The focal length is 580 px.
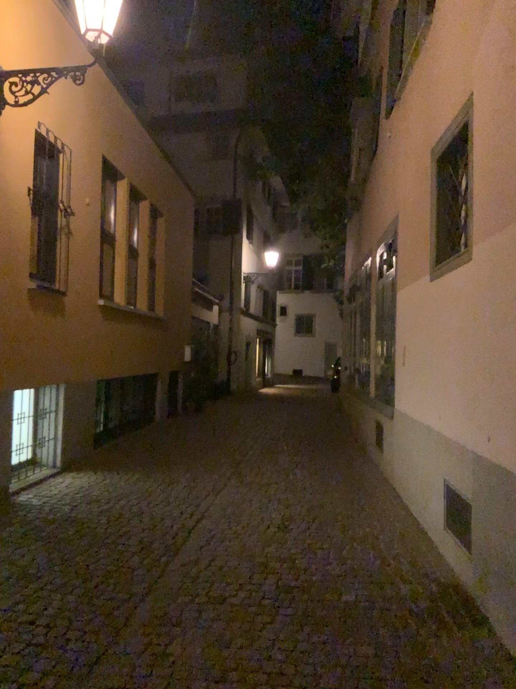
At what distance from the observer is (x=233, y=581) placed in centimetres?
375

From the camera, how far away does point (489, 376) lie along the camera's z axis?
10.7ft

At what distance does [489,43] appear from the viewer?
3396mm

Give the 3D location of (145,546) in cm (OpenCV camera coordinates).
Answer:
(-84, 158, 434)

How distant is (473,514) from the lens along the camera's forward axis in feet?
11.6

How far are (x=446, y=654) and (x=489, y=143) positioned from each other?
282 centimetres

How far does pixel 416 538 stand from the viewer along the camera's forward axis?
458 centimetres

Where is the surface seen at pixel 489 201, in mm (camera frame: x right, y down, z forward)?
(1377, -800, 3412)

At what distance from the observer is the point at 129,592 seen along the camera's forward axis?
3.56 m

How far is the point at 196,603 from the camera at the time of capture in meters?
3.43

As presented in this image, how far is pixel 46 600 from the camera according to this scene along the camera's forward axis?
3.39 metres

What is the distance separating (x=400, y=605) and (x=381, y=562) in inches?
26.6

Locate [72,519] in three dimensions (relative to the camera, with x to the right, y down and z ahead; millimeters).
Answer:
(-1542, 1523, 4812)

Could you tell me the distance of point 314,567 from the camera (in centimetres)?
397

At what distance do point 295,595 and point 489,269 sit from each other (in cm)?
227
